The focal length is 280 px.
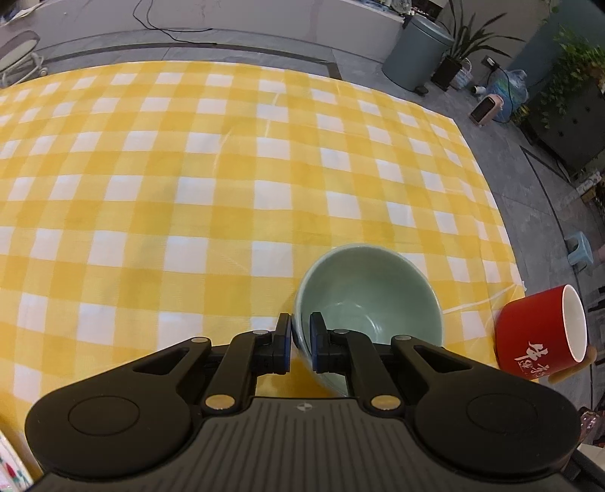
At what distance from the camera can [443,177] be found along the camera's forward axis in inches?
12.22

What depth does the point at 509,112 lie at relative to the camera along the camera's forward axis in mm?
1441

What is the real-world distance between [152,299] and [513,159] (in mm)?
1975

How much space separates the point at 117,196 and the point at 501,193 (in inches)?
57.54

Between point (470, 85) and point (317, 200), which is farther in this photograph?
point (470, 85)

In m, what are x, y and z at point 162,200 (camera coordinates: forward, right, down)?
(0.196, -0.108, -0.041)

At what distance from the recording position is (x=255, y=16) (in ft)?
3.216

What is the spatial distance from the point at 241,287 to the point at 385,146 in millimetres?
228

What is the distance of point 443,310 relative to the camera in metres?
0.231

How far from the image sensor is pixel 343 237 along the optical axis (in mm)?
229

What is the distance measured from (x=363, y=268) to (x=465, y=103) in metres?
1.925

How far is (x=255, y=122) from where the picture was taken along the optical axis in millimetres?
255

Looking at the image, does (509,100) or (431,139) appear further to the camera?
(509,100)

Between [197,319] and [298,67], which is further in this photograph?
[298,67]

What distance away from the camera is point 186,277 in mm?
180

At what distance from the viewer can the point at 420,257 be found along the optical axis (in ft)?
0.808

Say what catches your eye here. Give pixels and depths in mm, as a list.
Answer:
- grey-blue bin (416, 49): 1005 mm
- yellow-and-white checked cloth (197, 182): 211 mm
- pale green bowl (369, 299): 179 mm
- potted plant (459, 57): 1241 mm

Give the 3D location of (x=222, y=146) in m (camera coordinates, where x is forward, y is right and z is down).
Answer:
(0.232, -0.072, -0.095)
